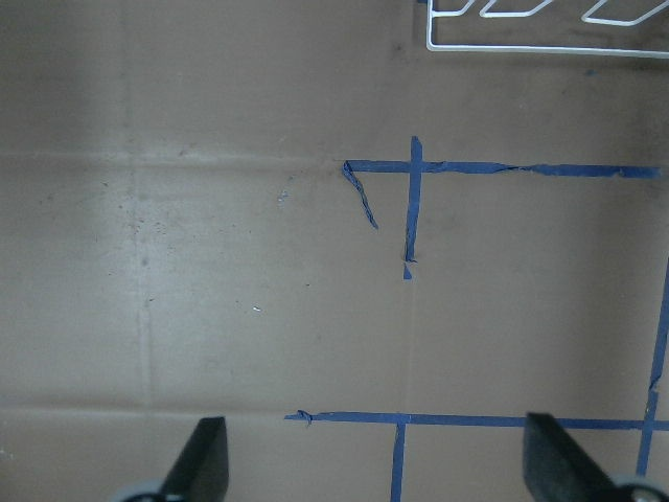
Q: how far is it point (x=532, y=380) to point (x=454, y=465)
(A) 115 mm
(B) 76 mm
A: A
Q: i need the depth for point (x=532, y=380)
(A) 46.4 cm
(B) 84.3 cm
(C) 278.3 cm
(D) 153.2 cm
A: A
